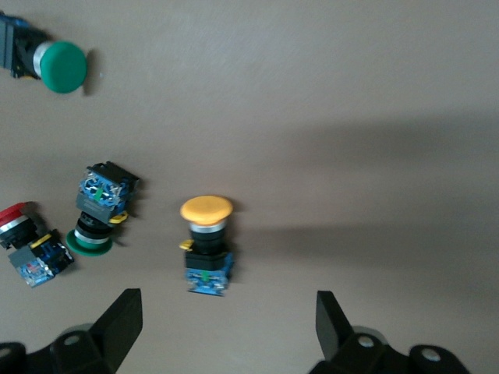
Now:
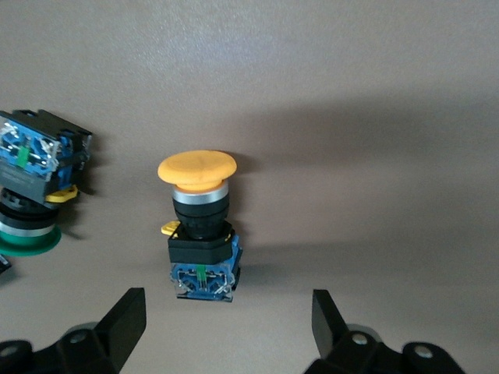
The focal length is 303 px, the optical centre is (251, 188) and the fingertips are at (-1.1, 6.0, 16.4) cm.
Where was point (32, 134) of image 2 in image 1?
[105, 181]
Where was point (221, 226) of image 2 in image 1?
[219, 246]
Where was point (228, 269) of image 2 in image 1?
[222, 274]
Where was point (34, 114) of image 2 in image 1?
[105, 166]
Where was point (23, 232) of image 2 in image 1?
[91, 240]
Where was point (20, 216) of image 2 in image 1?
[91, 230]
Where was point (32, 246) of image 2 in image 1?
[94, 249]
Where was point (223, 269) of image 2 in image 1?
[219, 274]
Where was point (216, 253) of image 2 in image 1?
[215, 264]
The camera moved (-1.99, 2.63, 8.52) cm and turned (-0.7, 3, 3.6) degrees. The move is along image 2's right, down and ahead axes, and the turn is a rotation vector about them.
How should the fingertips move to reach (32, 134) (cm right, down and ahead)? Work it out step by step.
Same point in image 1: (105, 181)
Lens distortion: small
Without the rotation = (105, 181) rotated by (0.7, -3, -3.6) degrees = (85, 187)
Parallax in x = 85 − 32 = 53 px
Pixels from centre = 85 − 251 = -166 px
Depth = (focal length × move right − pixels from centre × move ahead) / parallax = (303 × (-1.99) − (-166) × 8.52) / 53 = (-602.97 − (-1414.32)) / 53 = 811.35 / 53 = 15.3 cm
Right of the camera = (x − centre x) × depth / focal length = (32 − 251) × 15.3 / 303 = -11.1 cm
Down from the camera = (y − centre y) × depth / focal length = (134 − 188) × 15.3 / 303 = -2.7 cm
Offset = (right, down, depth) − fingertips = (-11.1, -2.7, 15.3) − (-1.1, 6.0, 16.4) = (-10.0, -8.7, -1.1) cm
Between the fingers? no
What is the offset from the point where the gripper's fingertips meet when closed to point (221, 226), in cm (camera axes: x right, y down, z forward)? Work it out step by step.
Same point in image 1: (219, 246)
Lens distortion: small
Without the rotation = (219, 246) rotated by (0.7, -3, -3.6) degrees = (207, 245)
Parallax in y = 245 − 226 = 19 px
Pixels from centre = 245 − 188 = 57 px
Depth = (focal length × move down − pixels from centre × move ahead) / parallax = (303 × 2.63 − 57 × 8.52) / 19 = (796.89 − 485.64) / 19 = 311.25 / 19 = 16.4 cm
Right of the camera = (x − centre x) × depth / focal length = (221 − 251) × 16.4 / 303 = -1.6 cm
Down from the camera = (y − centre y) × depth / focal length = (226 − 188) × 16.4 / 303 = 2.1 cm
Offset = (right, down, depth) − fingertips = (-1.6, 2.1, 16.4) − (-1.1, 6.0, 16.4) = (-0.5, -3.9, 0.0) cm
Between the fingers? no
